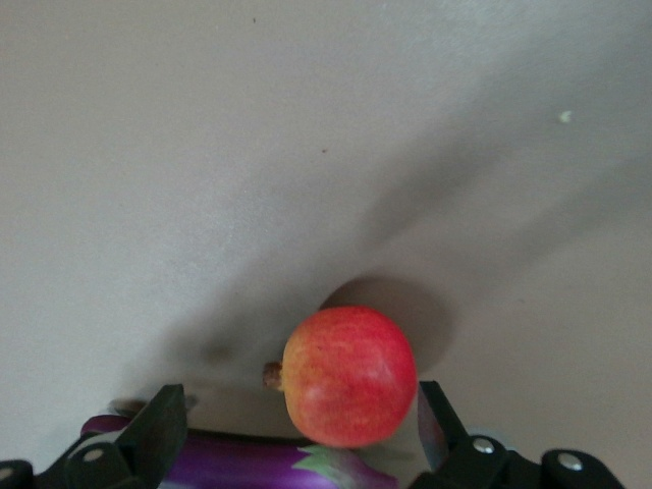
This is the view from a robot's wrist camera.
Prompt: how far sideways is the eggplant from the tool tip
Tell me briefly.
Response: 0.056 metres left.

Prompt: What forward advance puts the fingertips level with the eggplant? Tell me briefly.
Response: 0.107 metres in the pointing direction.

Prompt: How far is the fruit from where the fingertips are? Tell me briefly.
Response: Around 0.039 metres to the fruit.

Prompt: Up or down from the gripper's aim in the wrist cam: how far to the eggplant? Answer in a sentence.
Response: Nudge it 0.112 metres down.

